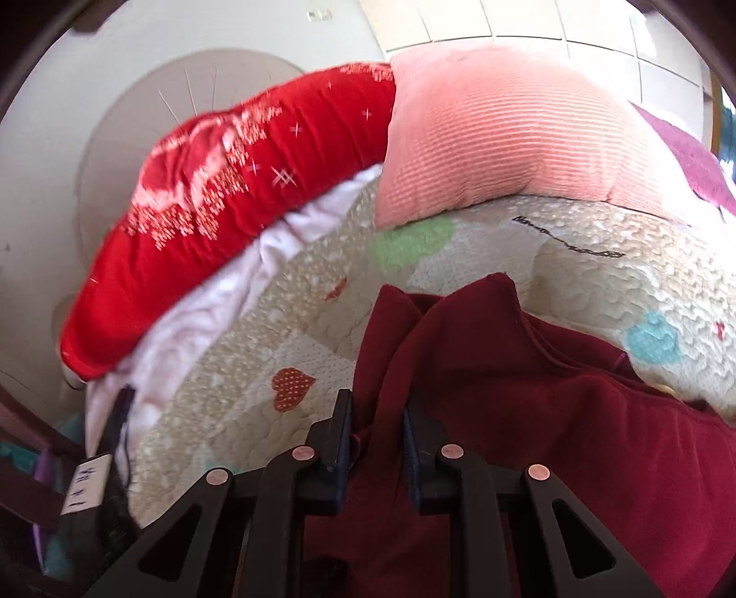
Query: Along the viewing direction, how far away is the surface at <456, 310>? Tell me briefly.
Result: Roughly 129 millimeters from the viewpoint.
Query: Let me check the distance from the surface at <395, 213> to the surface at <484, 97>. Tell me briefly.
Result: Estimated: 160 millimeters.
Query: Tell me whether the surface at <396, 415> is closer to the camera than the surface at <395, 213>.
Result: Yep
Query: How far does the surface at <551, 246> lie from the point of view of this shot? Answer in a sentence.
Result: The depth is 216 millimeters.
